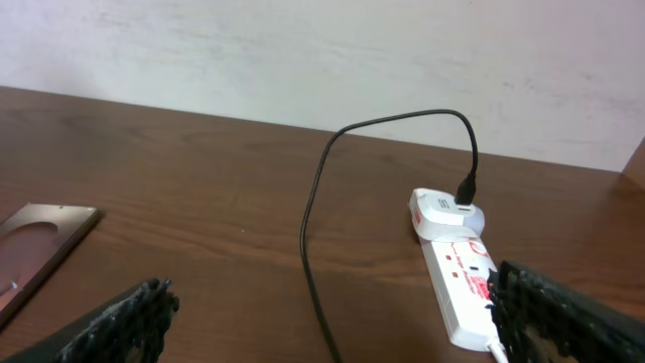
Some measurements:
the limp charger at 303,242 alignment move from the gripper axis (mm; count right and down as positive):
(-18, 135)
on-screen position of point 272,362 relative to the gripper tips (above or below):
below
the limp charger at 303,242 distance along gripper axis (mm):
219
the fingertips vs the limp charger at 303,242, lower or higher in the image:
lower
